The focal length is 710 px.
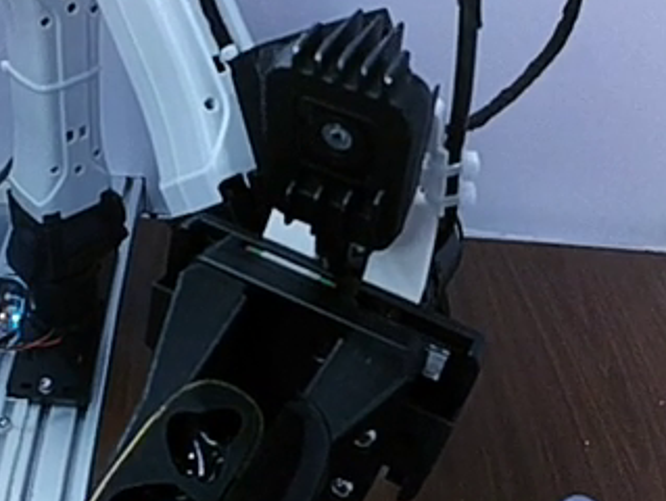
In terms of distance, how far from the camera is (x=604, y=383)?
0.639 metres

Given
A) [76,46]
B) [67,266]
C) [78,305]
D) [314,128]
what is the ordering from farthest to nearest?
[78,305]
[67,266]
[76,46]
[314,128]

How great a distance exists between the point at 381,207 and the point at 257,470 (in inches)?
2.53

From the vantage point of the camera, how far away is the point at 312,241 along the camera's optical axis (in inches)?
8.34

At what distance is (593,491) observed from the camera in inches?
21.32

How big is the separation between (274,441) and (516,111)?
67.4cm

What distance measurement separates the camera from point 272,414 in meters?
0.210

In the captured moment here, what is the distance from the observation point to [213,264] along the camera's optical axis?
0.196m

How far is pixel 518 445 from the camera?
0.569m

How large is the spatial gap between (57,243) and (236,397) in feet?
1.224

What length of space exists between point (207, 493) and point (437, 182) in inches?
3.81

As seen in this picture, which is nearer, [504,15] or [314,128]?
[314,128]

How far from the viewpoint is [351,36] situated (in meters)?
0.149

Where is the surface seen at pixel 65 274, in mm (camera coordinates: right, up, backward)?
(-199, -17, -503)

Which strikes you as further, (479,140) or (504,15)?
(479,140)

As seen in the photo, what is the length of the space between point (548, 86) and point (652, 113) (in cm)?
14.7

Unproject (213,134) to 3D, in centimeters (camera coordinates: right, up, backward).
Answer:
(-5.3, 5.2, -31.3)

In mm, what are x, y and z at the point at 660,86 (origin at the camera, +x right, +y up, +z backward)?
(381, 189, -748)

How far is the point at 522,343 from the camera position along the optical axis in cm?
66.3

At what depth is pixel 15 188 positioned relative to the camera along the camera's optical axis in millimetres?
461

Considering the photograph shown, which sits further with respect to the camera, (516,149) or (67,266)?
(516,149)

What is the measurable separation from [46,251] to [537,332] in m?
0.460

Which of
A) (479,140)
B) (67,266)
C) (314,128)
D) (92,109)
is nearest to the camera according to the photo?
(314,128)
